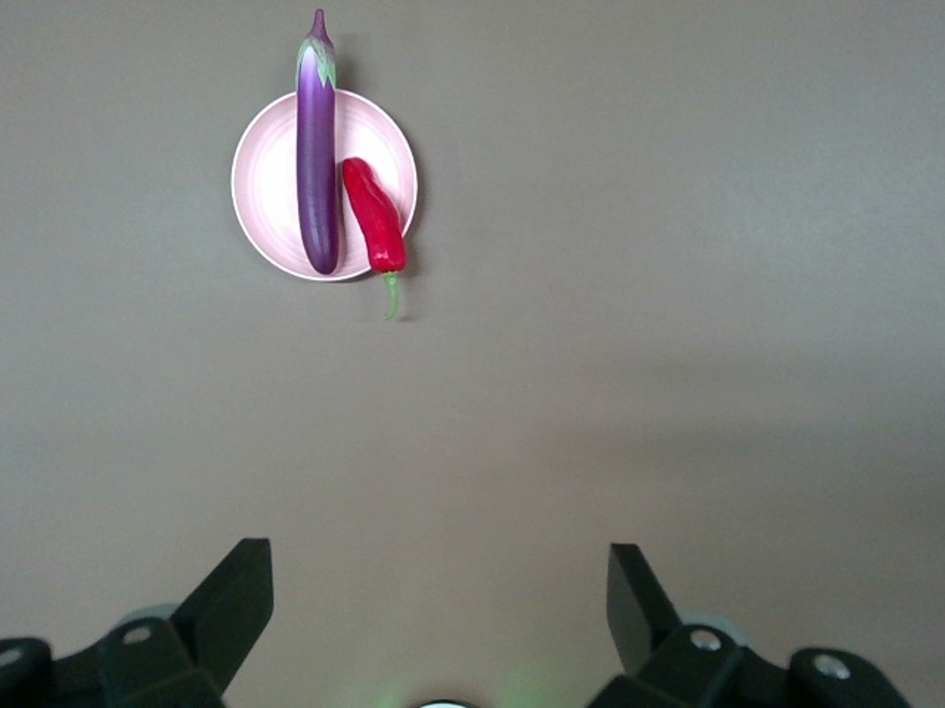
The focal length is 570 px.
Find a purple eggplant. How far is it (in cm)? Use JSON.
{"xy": [316, 185], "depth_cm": 57.5}
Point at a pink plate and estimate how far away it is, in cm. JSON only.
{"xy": [365, 132], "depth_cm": 61.2}
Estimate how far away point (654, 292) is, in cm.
62.9
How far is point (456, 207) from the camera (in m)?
0.626
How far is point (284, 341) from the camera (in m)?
0.653
